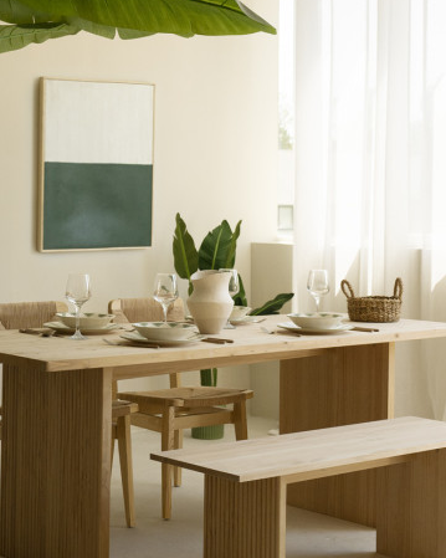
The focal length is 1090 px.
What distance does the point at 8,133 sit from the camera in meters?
5.33

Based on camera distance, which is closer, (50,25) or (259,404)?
(50,25)

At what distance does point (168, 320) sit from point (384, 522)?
46.9 inches

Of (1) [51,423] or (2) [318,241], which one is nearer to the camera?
(1) [51,423]

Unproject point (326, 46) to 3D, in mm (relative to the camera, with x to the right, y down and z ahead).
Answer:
(558, -1258, 5876)

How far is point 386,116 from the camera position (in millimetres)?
5472

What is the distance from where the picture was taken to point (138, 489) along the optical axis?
186 inches

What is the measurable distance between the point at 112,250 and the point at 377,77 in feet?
5.39

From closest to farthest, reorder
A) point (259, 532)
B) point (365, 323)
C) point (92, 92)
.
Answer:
point (259, 532) < point (365, 323) < point (92, 92)

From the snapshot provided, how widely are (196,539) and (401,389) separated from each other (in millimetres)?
1818

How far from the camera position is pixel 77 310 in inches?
144

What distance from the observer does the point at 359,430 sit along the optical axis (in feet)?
12.2

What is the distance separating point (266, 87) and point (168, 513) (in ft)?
9.88

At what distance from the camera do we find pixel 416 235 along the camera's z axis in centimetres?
546

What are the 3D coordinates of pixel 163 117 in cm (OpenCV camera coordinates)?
(-33, -89, 596)

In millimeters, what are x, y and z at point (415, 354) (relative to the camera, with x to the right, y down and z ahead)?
(952, 374, 5453)

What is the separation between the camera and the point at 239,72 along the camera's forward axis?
6.28 m

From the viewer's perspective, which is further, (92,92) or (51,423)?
(92,92)

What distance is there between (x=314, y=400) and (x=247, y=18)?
183cm

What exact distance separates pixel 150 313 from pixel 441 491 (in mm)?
1464

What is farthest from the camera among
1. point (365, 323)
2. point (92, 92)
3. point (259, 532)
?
point (92, 92)

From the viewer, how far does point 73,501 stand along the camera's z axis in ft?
11.3

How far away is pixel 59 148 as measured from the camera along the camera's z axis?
5.50 metres
